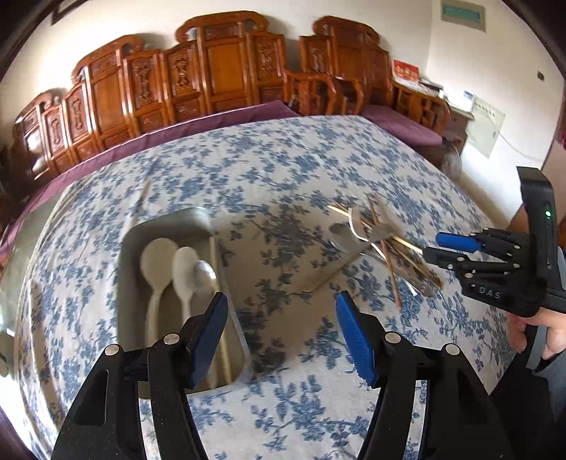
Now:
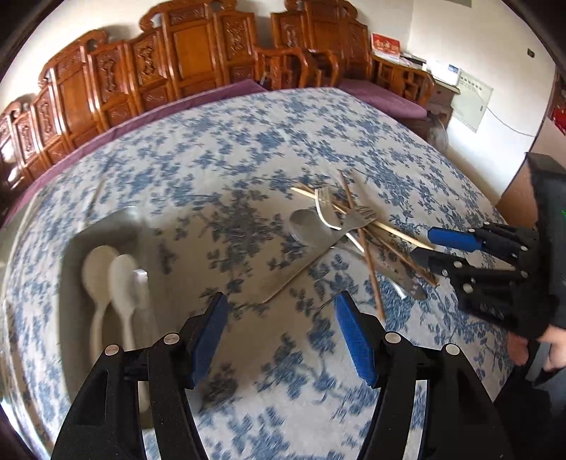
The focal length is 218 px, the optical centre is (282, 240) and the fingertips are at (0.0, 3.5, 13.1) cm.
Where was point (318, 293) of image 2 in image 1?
[350, 287]
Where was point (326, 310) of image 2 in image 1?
[356, 300]
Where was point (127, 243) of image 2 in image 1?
[186, 238]
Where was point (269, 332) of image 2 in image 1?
[312, 315]
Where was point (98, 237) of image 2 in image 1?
[157, 231]
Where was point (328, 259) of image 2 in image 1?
[358, 263]
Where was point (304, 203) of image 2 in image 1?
[338, 219]
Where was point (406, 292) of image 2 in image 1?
[417, 290]
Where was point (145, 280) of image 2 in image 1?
[209, 269]
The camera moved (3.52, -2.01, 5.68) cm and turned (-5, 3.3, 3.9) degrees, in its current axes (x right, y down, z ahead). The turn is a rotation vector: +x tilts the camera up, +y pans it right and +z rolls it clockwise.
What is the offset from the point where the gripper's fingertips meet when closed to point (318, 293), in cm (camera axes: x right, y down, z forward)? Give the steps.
In image 1: (350, 287)
Lens distortion: small
Without the rotation = (350, 287) rotated by (5, -3.3, -3.9) degrees = (338, 263)
Disparity in y = 263 - 293 = -30 px
Pixels from centre = 263 - 240 = 23 px
Depth = (focal length * move down - pixels from centre * move ahead) / disparity = (218 * (-2.01) - 23 * 5.68) / (-30) = (-438.18 - 130.64) / (-30) = -568.82 / (-30) = 19.0 cm
Right of the camera ~ 3.2 cm
Down from the camera ~ 4.8 cm
Offset = (right, down, depth) - fingertips = (3.2, 4.8, 19.0) - (0.0, 3.5, 13.1) = (3.2, 1.3, 5.9) cm
If I closed now, would that point be between the fingertips? no
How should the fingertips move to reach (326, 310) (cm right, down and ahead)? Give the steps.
In image 1: (356, 300)
Lens distortion: small
Without the rotation = (356, 300) rotated by (5, -3.3, -3.9) degrees = (344, 275)
Disparity in y = 275 - 310 = -35 px
Pixels from centre = 275 - 240 = 35 px
Depth = (focal length * move down - pixels from centre * move ahead) / disparity = (218 * (-2.01) - 35 * 5.68) / (-35) = (-438.18 - 198.8) / (-35) = -636.98 / (-35) = 18.2 cm
Right of the camera ~ 3.8 cm
Down from the camera ~ 6.1 cm
Offset = (right, down, depth) - fingertips = (3.8, 6.1, 18.2) - (0.0, 3.5, 13.1) = (3.8, 2.6, 5.1) cm
If I closed now, would that point be between the fingertips? no
